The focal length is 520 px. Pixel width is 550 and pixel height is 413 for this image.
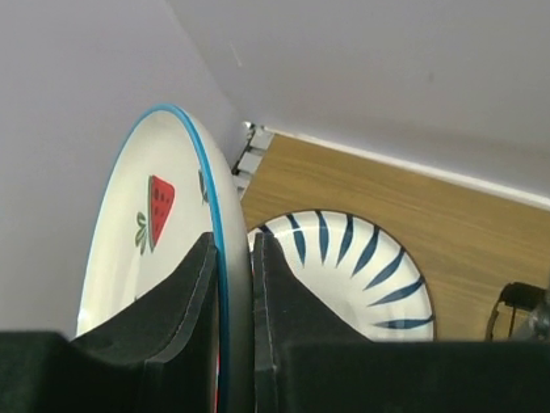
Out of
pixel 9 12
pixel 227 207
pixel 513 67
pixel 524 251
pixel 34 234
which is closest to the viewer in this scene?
pixel 227 207

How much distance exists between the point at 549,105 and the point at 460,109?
63 millimetres

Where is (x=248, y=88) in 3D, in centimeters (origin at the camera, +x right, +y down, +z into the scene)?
(-2.6, -11.4, 49.1)

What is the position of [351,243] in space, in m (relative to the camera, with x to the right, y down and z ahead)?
(0.066, 0.031, 0.452)

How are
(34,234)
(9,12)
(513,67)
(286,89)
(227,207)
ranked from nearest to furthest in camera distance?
(227,207) < (9,12) < (513,67) < (34,234) < (286,89)

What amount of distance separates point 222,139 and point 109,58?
0.187 metres

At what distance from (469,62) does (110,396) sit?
330 mm

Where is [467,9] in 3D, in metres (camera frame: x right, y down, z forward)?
(0.108, -0.111, 0.285)

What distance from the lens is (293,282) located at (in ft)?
0.343

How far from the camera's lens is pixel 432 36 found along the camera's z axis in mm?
317

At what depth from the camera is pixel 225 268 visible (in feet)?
0.398

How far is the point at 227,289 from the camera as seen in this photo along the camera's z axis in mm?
118

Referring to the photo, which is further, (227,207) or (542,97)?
(542,97)

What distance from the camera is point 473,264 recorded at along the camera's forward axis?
1.409 feet

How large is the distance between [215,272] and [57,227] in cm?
28.8

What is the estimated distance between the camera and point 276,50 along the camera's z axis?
1.342 feet

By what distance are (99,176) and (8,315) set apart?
11.7 centimetres

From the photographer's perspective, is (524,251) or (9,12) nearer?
(9,12)

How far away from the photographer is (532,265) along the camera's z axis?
1.365 ft

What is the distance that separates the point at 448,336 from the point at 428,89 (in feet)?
0.632

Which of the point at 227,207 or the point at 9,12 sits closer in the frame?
the point at 227,207

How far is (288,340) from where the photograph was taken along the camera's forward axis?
7.6 centimetres

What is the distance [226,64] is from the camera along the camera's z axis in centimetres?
46.8
